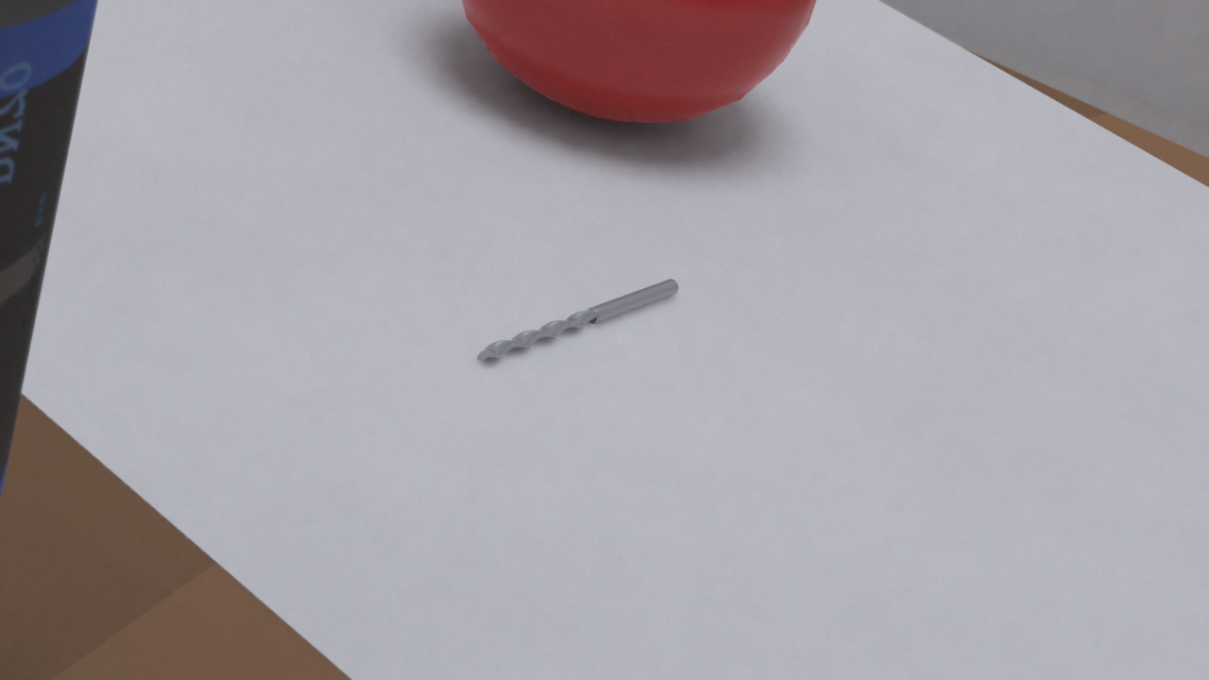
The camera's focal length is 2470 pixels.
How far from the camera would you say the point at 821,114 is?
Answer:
about 579 mm
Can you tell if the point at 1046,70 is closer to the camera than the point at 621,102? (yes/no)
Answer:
no
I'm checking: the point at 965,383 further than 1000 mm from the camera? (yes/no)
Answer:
no
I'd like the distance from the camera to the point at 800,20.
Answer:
about 521 mm
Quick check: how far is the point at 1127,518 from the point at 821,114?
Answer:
about 161 mm
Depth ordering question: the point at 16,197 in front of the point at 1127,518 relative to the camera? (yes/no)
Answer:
yes
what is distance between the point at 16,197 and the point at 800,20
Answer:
about 301 mm
